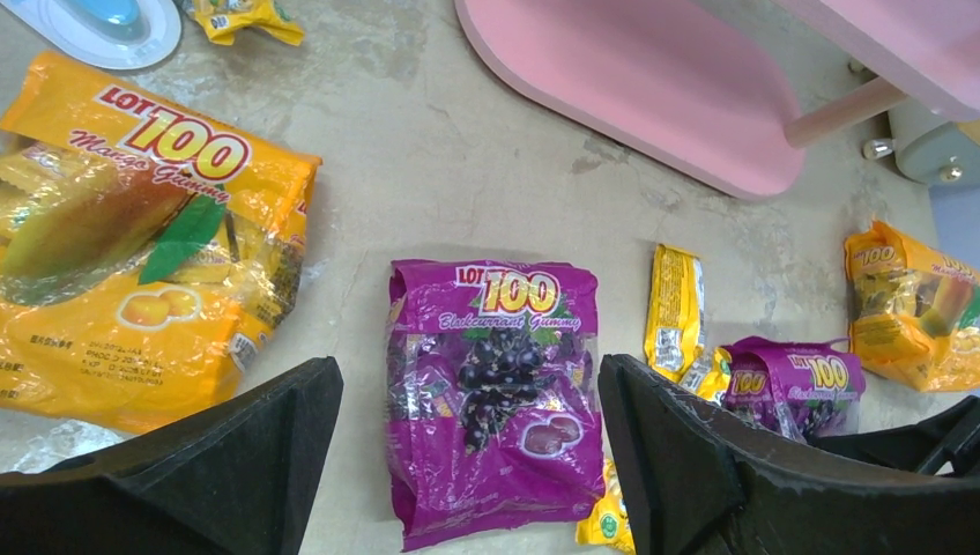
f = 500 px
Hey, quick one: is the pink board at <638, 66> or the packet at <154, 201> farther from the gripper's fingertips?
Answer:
the pink board
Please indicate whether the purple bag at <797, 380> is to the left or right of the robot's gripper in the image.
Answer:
right
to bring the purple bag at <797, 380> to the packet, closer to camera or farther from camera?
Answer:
closer
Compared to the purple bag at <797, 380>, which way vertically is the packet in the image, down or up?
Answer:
up
